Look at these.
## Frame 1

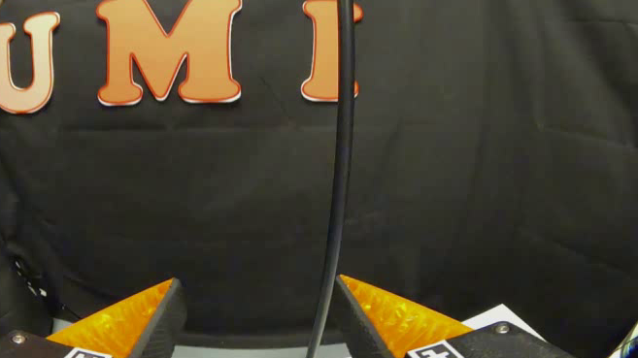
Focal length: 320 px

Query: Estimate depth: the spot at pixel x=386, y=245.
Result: Approximately 105.4 cm.
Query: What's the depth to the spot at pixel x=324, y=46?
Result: Its depth is about 73.6 cm.
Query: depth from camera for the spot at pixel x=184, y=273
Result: The depth is 87.4 cm.
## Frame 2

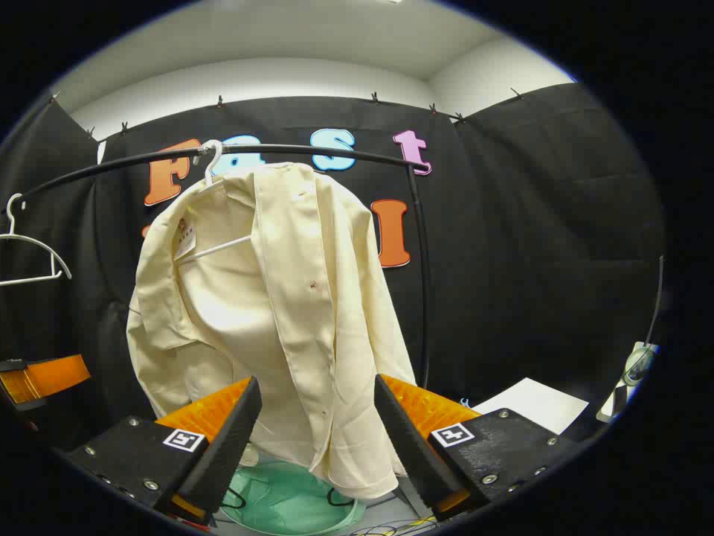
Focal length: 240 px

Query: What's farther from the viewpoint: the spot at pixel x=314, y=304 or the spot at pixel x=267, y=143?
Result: The spot at pixel x=267, y=143, I'd say.
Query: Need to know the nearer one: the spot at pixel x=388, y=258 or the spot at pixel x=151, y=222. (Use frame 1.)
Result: Should be the spot at pixel x=151, y=222.
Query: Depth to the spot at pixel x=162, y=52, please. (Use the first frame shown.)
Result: I'd say 60.7 cm.
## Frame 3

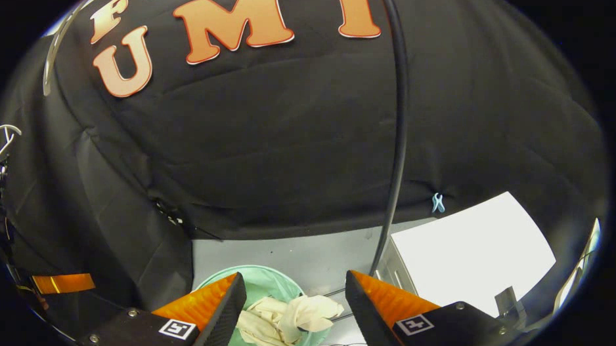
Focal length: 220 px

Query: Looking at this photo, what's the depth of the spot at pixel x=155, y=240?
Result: Roughly 92.3 cm from the viewpoint.
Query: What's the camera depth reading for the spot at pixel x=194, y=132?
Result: 70.8 cm or so.
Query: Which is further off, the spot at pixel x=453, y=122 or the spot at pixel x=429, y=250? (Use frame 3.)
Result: the spot at pixel x=453, y=122
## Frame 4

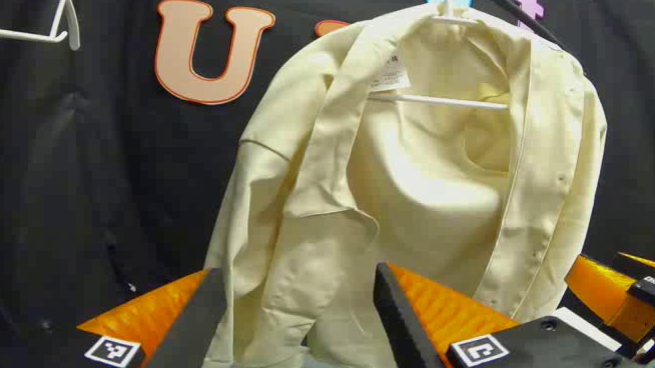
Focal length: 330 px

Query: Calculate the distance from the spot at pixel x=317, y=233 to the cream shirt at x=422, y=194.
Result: 12.3 cm
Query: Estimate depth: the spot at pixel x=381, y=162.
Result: 33.2 cm or so.
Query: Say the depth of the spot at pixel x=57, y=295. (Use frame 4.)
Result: Roughly 61.4 cm.
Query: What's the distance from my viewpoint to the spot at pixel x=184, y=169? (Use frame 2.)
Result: Roughly 71.3 cm.
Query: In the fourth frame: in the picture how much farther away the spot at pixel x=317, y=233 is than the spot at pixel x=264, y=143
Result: Roughly 6.7 cm.
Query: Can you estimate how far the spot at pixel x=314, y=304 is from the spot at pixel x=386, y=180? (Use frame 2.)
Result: Looks like 91.5 cm.
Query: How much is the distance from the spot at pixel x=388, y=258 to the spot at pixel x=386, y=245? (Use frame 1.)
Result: Approximately 7.1 cm.
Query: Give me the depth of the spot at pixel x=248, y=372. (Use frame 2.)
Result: I'd say 32.1 cm.
